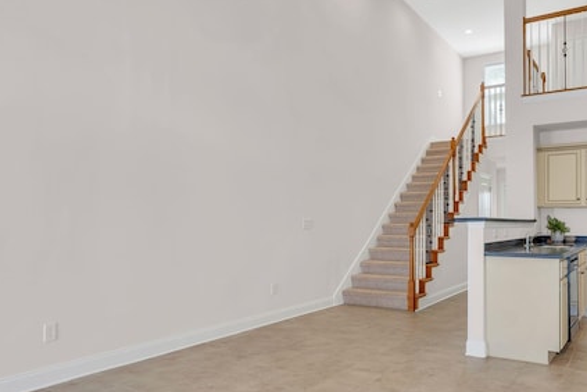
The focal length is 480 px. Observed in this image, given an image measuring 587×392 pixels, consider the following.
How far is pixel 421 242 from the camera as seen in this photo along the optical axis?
641cm

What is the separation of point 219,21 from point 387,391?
3.86m

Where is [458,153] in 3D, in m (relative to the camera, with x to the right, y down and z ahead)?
(2.79, -0.71, 7.87)

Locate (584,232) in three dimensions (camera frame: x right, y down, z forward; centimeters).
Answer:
(379, 47, 583)

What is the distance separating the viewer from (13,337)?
3463 millimetres

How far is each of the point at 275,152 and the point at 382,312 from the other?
235 cm

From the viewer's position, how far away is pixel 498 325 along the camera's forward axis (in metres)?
3.80

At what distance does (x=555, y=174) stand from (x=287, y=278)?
12.0 feet

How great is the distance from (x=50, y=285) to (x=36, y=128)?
1119 mm

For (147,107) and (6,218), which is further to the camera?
(147,107)

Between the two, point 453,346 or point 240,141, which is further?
point 240,141

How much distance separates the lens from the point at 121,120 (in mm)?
4155

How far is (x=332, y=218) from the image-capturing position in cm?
655

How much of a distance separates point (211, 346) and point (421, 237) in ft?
10.8

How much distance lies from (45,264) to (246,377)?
5.42ft

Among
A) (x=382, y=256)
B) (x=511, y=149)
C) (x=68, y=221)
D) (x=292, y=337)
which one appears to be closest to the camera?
(x=68, y=221)

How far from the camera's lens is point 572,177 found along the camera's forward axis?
571cm

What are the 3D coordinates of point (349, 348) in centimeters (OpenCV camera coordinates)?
(51, 139, 427)

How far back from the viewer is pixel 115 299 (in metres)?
4.03

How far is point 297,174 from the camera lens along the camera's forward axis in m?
5.99

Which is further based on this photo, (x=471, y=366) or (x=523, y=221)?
(x=523, y=221)

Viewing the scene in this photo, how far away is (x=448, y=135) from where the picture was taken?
1075 cm

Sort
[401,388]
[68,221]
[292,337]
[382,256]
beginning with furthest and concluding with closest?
[382,256] > [292,337] > [68,221] > [401,388]
